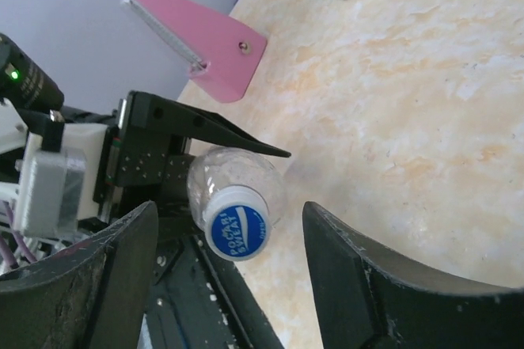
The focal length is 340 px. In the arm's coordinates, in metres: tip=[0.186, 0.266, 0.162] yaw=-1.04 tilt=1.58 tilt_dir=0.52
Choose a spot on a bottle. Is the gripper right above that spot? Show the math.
Bottle: pixel (219, 196)
Where the gripper would land: (231, 208)
Offset right in the image ≈ -0.008 m
Offset up in the image ≈ 0.010 m
Image right, in the arm's axes = (cos(yaw), sin(yaw)) = (cos(-1.04), sin(-1.04)) = (0.506, -0.862)
Image up, in the arm's axes = (-sin(yaw), cos(yaw)) = (0.862, 0.506)
Move = offset right × image right + offset up × image up = -0.008 × (0.506, -0.862) + 0.010 × (0.862, 0.506) = (0.005, 0.012) m
Target = tip + move = (0.186, 0.266) + (0.005, 0.012) = (0.191, 0.278) m
Length of the move = √(0.005² + 0.012²) = 0.013 m
Lined up (within 0.02 m)? 0.013 < 0.02, so yes
